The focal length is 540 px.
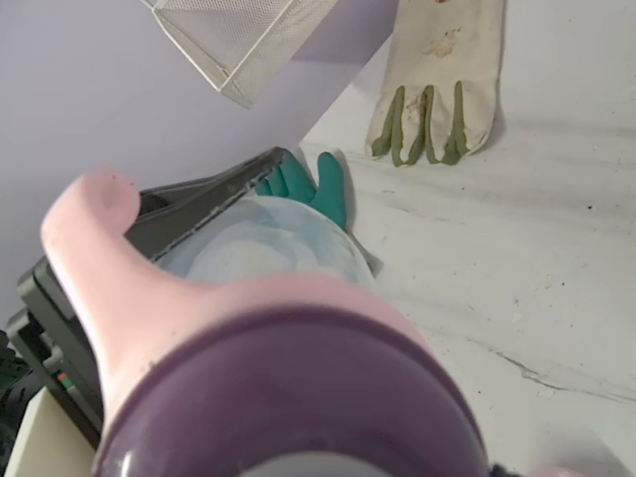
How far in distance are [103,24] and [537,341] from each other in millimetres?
488

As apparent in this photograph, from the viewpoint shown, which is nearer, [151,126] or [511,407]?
[511,407]

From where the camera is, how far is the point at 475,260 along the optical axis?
1.558ft

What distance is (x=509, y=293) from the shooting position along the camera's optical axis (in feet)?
1.46

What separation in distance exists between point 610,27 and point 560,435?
12.58 inches

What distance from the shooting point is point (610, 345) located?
38.8 centimetres

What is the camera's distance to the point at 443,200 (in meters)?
0.52

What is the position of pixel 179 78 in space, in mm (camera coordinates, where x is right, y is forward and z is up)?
(-161, 605, 173)

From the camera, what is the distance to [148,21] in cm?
55.6

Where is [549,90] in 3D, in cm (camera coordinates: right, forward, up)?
(20.4, 48.9, 12.4)

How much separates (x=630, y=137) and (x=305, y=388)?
436 millimetres

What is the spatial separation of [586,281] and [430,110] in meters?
0.22

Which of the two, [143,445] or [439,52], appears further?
[439,52]

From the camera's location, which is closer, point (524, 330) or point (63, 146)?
point (524, 330)

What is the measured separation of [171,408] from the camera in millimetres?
80

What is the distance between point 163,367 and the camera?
0.274ft

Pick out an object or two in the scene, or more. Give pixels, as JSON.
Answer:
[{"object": "purple collar", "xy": [277, 400]}, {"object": "pink two-handled ring", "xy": [159, 283]}]

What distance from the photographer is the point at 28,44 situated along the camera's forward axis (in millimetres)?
520
